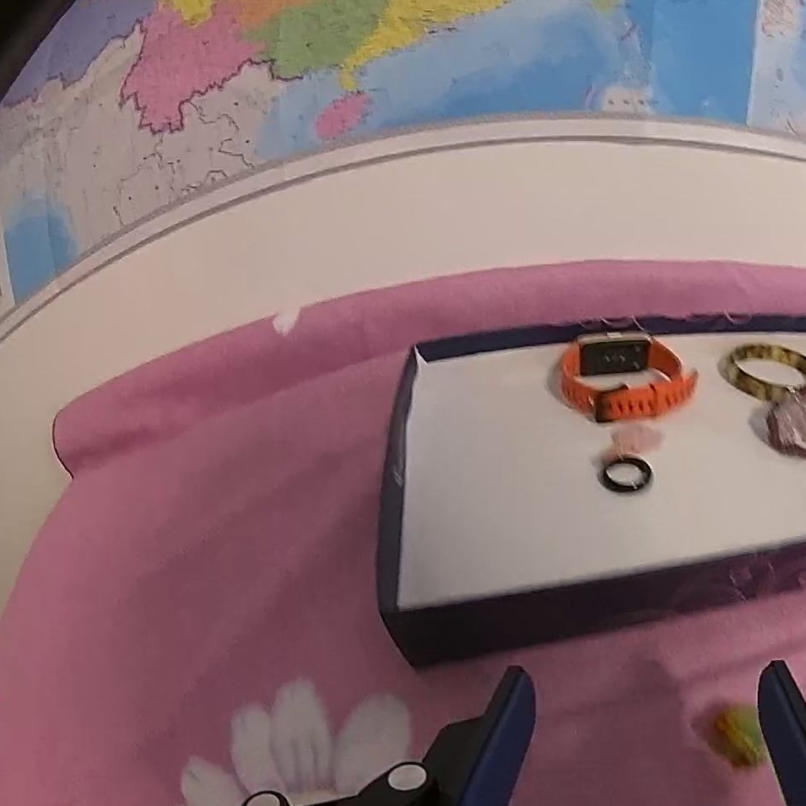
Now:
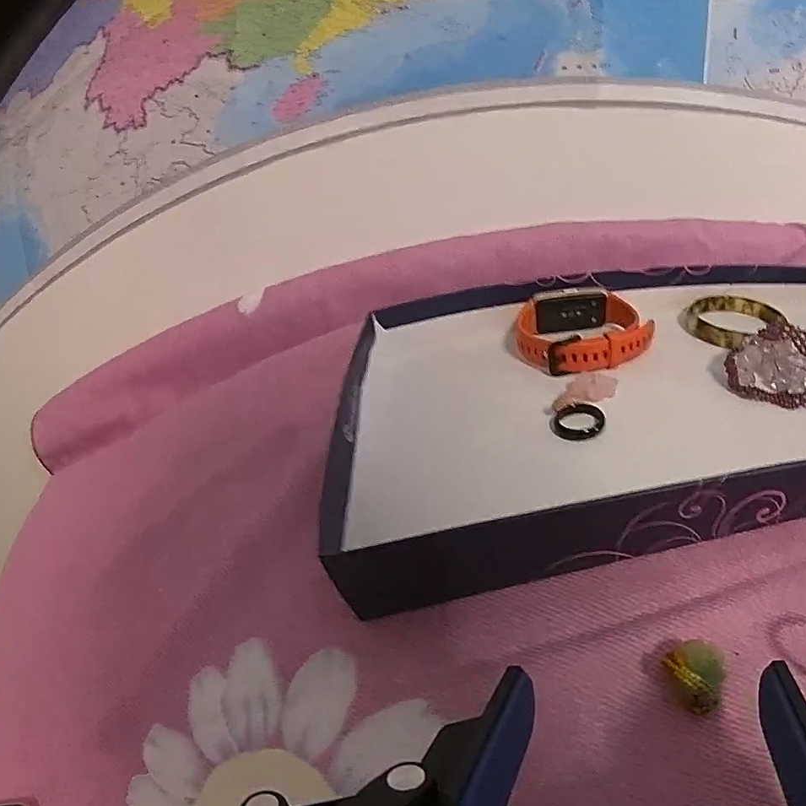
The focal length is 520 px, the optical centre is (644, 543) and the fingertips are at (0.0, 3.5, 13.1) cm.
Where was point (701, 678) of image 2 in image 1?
[749, 739]
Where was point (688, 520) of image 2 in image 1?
[737, 585]
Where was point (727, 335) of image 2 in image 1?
[767, 388]
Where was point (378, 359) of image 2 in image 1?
[421, 393]
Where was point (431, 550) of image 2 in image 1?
[494, 612]
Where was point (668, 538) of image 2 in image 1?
[716, 599]
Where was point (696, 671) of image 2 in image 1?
[745, 732]
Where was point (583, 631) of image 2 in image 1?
[635, 688]
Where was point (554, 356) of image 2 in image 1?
[601, 404]
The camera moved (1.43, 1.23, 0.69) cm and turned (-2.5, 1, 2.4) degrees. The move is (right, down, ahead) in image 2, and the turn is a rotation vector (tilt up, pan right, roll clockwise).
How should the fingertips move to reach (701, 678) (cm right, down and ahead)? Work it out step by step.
Same point in image 1: (749, 739)
Lens distortion: too large to triangulate
Depth ≈ 13.5 cm
Right of the camera = (x - centre x) · depth / focal length = (701 - 644) · 13.5 / 520 = 1.5 cm
Down from the camera = (y - centre y) · depth / focal length = (678 - 543) · 13.5 / 520 = 3.5 cm
From the fingertips = (right, down, depth) - fingertips = (1.5, 3.5, 13.5) - (0.0, 3.5, 13.1) = (1.5, 0.0, 0.4) cm
If I closed now, would that point be between the fingertips? yes
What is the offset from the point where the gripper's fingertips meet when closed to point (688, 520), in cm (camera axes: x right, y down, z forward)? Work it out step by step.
Same point in image 1: (737, 585)
Lens distortion: small
With the camera's turn undone = (737, 585) rotated by (2.5, -1, -2.4) degrees = (729, 558)
Disparity in x = 729 - 688 = 41 px
Pixels from centre = 729 - 644 = 85 px
Depth = (focal length · move right - pixels from centre · move ahead) / disparity = (520 · 1.43 - 85 · 0.69) / 41 = (743.6 - 58.65) / 41 = 684.95 / 41 = 16.7 cm
Right of the camera = (x - centre x) · depth / focal length = (688 - 644) · 16.7 / 520 = 1.4 cm
Down from the camera = (y - centre y) · depth / focal length = (520 - 543) · 16.7 / 520 = -0.7 cm
From the fingertips = (right, down, depth) - fingertips = (1.4, -0.7, 16.7) - (0.0, 3.5, 13.1) = (1.4, -4.2, 3.6) cm
If I closed now, would that point be between the fingertips? no
